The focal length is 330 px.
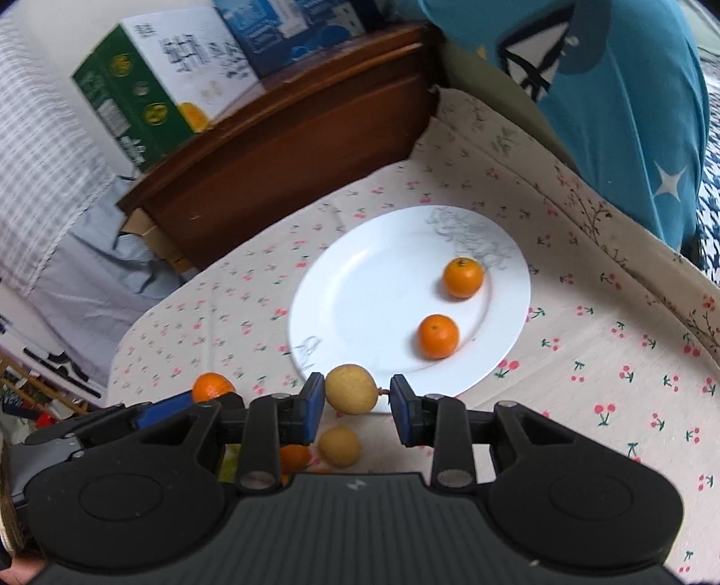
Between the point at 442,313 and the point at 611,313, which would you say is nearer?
the point at 611,313

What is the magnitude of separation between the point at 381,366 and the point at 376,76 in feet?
1.062

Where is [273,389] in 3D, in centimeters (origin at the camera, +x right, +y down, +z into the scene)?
(-7.1, 7.5, 27.7)

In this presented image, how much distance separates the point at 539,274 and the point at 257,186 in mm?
362

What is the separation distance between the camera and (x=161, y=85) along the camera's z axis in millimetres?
284

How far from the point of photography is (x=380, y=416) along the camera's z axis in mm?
223

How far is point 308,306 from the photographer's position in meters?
0.304

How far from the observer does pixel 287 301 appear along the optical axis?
1.107 ft

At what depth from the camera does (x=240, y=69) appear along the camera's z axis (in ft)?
1.560

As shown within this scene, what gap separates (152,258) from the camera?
0.622m

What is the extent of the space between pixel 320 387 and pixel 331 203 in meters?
0.321

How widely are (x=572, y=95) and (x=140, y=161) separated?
0.476m

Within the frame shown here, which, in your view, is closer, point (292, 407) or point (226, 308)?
point (292, 407)

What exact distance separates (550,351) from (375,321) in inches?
5.46

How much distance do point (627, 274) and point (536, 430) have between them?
0.172m

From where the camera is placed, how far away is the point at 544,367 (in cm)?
19.1

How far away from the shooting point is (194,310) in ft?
1.322

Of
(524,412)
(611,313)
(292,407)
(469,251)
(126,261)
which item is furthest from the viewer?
(126,261)

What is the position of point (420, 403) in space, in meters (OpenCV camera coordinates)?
(0.021, 0.034, 0.107)

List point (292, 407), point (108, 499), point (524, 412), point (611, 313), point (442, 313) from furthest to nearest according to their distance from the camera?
point (442, 313)
point (611, 313)
point (292, 407)
point (524, 412)
point (108, 499)

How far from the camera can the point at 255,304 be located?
0.356m

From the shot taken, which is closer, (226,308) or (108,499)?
(108,499)

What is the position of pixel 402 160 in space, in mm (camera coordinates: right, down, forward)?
(62, -189, 418)
